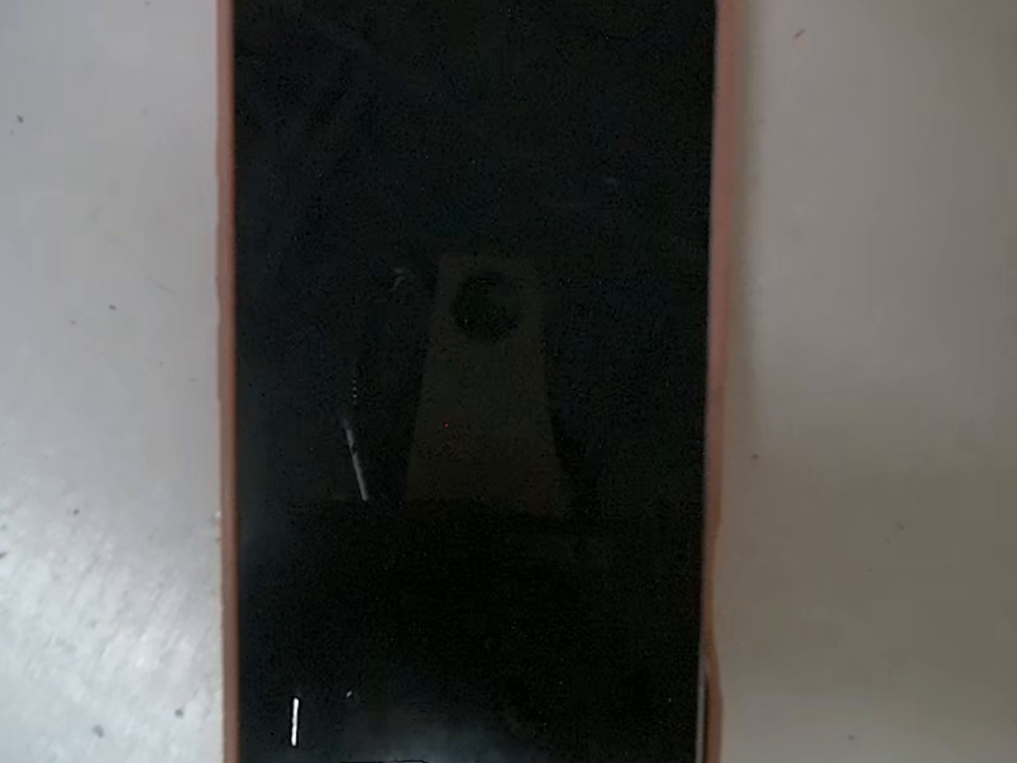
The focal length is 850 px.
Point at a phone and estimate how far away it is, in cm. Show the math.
Location: (469, 429)
Opposite edges: (224, 424), (714, 427)
Span in the image = √((714 − 224)² + (427 − 424)²) = 490 px
True span ≈ 7.5 cm
Depth = focal length × true span / span in the image = 850 × 7.5 / 490 = 13.0 cm
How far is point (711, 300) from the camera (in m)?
0.132
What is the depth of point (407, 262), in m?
0.128
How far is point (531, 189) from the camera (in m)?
0.128
